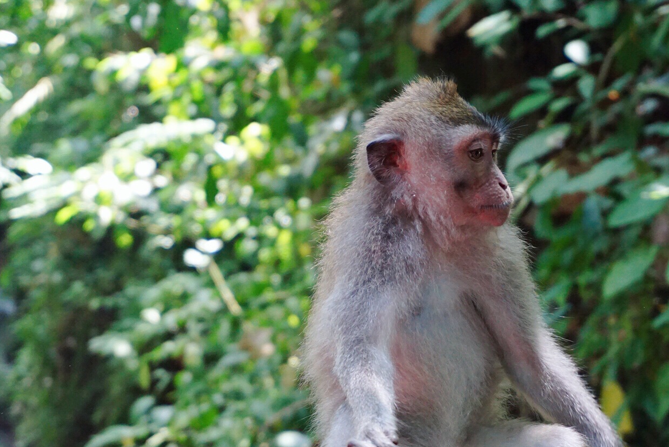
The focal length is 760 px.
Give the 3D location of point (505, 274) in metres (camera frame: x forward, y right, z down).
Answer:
(2.29, 0.52, 0.16)

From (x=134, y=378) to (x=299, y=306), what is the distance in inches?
89.0

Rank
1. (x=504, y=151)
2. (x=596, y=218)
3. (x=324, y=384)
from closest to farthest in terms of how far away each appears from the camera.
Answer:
(x=324, y=384)
(x=596, y=218)
(x=504, y=151)

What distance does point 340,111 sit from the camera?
4524 mm

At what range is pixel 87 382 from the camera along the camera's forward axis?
668 centimetres

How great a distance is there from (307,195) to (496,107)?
52.2 inches

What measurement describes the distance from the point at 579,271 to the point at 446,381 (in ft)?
4.88

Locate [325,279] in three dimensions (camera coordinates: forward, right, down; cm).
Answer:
(233, -3, 17)

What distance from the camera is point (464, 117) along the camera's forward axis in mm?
2254

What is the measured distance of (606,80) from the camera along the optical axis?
177 inches

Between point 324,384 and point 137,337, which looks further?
point 137,337

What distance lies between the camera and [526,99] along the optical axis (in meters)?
3.23

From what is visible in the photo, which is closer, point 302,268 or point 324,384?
point 324,384

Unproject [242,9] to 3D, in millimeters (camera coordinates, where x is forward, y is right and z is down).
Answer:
(5137, -618, -1429)

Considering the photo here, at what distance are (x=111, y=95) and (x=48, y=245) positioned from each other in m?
1.40

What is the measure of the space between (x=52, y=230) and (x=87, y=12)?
2.01m

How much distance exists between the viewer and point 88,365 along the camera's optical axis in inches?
267

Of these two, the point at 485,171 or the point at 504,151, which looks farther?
the point at 504,151

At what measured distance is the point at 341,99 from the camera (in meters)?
4.93

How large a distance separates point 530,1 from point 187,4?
1882 mm

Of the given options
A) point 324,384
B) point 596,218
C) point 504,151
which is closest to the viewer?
point 324,384

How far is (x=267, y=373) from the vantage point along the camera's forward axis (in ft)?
14.7

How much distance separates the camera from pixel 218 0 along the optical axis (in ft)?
14.5
